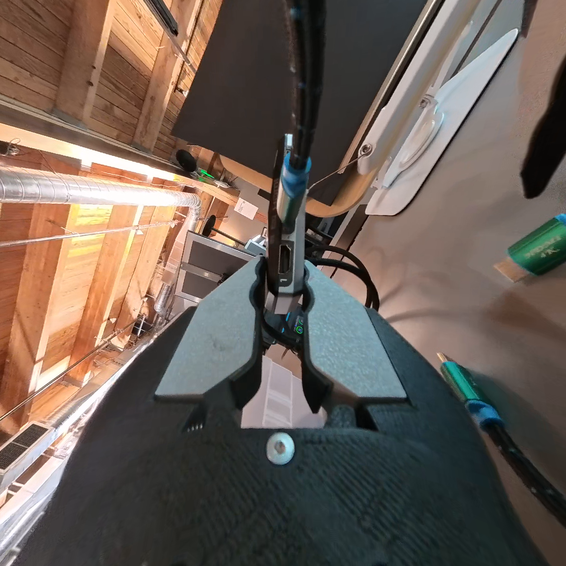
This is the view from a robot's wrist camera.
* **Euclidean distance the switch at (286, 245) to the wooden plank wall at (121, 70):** 14.0 ft.
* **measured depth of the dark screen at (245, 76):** 1.2 ft.
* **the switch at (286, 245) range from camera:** 0.4 ft.
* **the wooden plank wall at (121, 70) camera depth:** 9.5 ft.
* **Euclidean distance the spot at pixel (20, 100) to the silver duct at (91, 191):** 3.0 ft.
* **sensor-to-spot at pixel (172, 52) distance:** 10.7 ft.
